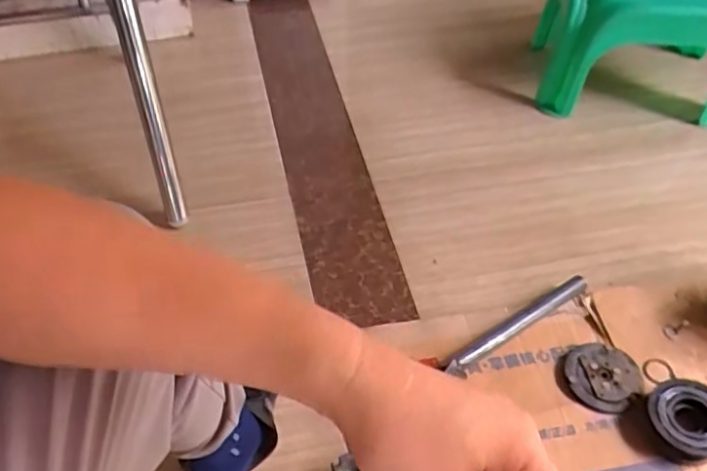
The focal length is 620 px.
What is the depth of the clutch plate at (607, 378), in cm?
84.4
